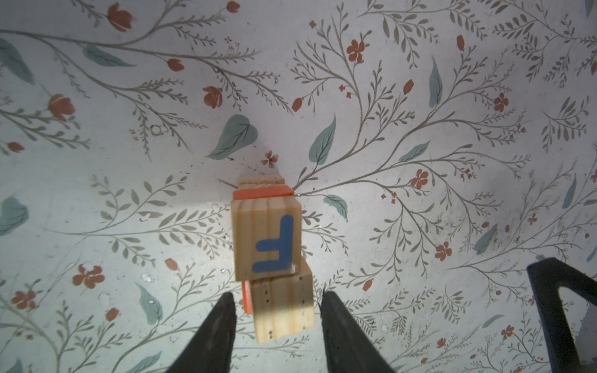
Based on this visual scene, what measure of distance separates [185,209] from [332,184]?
102 mm

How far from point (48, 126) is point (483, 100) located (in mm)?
295

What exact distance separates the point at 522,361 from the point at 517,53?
339 mm

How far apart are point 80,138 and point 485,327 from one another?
396 mm

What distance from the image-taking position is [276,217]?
0.285 ft

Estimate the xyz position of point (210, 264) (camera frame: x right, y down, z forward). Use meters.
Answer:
(-0.050, 0.052, 0.147)

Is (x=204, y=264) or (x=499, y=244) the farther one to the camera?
(x=499, y=244)

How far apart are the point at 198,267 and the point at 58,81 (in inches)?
4.90

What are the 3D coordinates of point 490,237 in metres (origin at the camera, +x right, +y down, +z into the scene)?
(0.204, 0.048, 0.204)

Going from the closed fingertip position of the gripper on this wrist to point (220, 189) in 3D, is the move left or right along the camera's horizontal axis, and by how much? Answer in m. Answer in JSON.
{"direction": "left", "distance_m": 0.039}

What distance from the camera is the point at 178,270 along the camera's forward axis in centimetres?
14.3

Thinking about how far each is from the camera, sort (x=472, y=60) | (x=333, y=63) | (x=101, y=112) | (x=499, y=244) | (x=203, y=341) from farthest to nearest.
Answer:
(x=499, y=244) > (x=472, y=60) > (x=333, y=63) > (x=101, y=112) > (x=203, y=341)

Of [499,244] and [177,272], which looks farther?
[499,244]

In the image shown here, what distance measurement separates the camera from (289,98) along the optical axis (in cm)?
13.5

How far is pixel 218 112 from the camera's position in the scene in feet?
0.420

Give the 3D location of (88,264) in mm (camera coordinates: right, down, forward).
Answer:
(-120, 47, 130)

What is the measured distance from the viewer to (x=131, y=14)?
10.9cm

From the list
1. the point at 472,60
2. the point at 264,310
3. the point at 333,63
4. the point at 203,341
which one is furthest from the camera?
the point at 472,60

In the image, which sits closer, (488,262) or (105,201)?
(105,201)

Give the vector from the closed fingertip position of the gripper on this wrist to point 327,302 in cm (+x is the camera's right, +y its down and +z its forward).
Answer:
(2.0, -0.5, -0.8)

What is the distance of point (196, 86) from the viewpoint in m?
0.123

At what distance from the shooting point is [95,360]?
0.144m

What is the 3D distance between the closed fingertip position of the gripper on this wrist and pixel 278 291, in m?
0.006

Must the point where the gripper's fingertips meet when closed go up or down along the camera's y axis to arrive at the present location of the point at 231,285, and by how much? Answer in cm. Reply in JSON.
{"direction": "down", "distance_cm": 1.9}

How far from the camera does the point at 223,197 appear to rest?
0.458 ft

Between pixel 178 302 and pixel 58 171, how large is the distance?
10.4 cm

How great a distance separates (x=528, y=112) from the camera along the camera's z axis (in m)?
0.182
